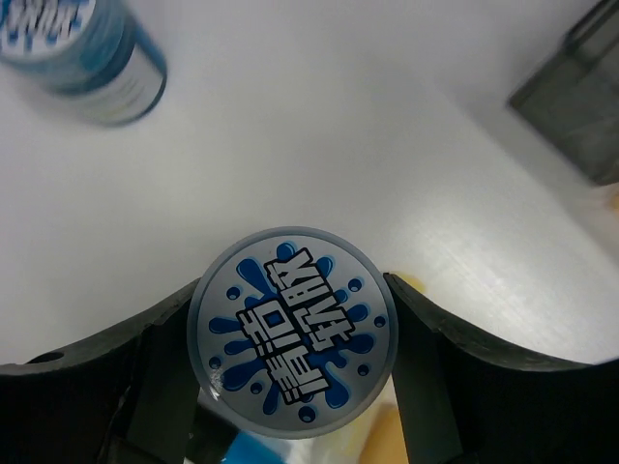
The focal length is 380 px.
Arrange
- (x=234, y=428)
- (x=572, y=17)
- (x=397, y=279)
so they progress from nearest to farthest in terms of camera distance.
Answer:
(x=397, y=279)
(x=234, y=428)
(x=572, y=17)

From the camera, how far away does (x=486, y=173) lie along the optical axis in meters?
0.22

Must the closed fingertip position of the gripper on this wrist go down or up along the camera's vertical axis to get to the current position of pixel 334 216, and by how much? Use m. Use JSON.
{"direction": "up", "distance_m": 0.030}

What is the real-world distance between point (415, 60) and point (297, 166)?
9.7 centimetres

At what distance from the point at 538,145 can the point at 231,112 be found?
7.22 inches

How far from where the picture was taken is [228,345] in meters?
0.10

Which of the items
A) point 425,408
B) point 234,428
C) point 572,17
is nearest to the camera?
point 425,408

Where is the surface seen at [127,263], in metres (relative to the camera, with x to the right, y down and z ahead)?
(-0.108, 0.017, 0.223)

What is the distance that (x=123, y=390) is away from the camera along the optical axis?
0.07 meters

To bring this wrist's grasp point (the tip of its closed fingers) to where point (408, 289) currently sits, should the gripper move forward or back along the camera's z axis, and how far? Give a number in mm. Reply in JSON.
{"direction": "back", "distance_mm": 23}

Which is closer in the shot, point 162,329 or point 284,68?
point 162,329

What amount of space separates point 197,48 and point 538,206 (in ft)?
0.74

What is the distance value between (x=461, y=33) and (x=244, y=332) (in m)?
0.23

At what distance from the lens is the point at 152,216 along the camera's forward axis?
0.738 ft

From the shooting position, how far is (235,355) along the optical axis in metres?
0.10

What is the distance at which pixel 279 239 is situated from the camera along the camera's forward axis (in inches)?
4.19

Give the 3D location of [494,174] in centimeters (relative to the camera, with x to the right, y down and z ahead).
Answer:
(10.7, -3.5, 22.3)

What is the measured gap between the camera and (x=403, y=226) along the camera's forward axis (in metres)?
0.22

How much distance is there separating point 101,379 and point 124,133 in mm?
199

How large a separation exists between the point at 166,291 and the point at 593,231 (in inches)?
9.81

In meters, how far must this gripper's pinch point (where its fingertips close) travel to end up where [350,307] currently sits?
0.05

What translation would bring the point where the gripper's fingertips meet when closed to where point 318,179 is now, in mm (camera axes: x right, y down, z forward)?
(9, -52, 75)

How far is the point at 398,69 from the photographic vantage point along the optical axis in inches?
9.04

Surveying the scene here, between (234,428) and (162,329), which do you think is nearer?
(162,329)

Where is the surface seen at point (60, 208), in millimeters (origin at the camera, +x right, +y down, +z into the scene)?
(-150, -16, 227)

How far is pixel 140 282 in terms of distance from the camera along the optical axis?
0.727ft

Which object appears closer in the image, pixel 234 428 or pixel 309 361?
pixel 309 361
